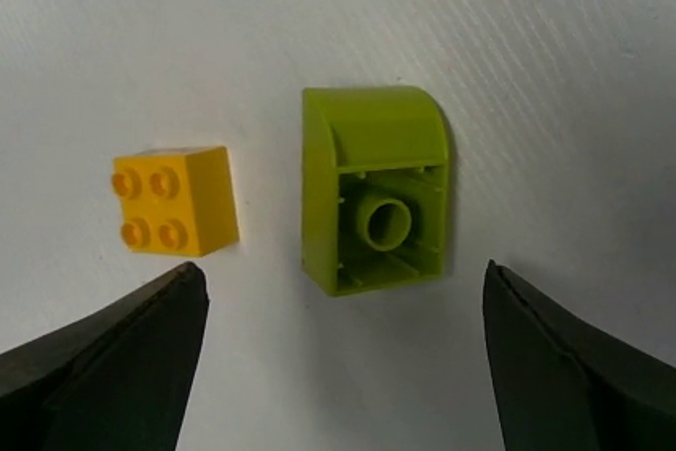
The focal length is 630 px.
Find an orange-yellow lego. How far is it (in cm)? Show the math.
Position in the image: (174, 195)
Endpoints: (123, 210), (232, 196)
Size in pixels = sqrt((232 - 123)^2 + (210 - 196)^2) = 110 px
Physical size: about 3.5 cm
Depth = focal length * physical size / size in pixels = 630 * 3.5 / 110 = 20.0 cm
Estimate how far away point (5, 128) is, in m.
0.253
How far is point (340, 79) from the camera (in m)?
0.176
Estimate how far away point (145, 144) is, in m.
0.217
